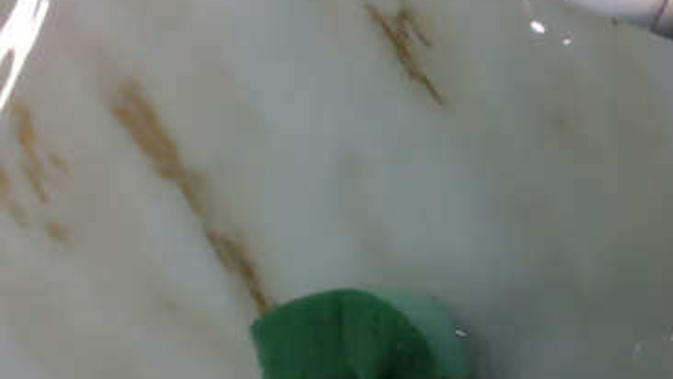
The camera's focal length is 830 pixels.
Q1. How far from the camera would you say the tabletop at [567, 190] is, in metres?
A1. 0.274

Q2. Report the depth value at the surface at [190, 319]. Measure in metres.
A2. 0.296

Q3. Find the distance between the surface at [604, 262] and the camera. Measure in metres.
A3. 0.272

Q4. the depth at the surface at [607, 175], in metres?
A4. 0.272

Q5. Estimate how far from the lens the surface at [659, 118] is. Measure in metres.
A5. 0.269

